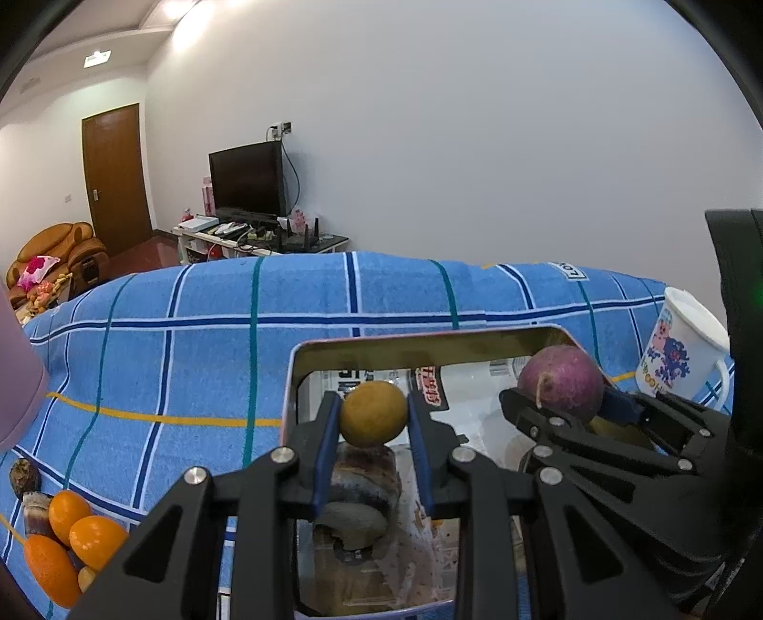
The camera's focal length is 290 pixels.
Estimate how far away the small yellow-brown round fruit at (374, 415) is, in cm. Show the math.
Actual span ≈ 2.6 cm
Endpoints: (374, 380), (374, 446)
Span in pixels = 446 - 380 = 66 px
Depth = focal length × actual span / span in pixels = 290 × 2.6 / 66 = 11.4 cm
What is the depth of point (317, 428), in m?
0.09
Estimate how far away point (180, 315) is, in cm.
20.5
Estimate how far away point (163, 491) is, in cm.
12.2
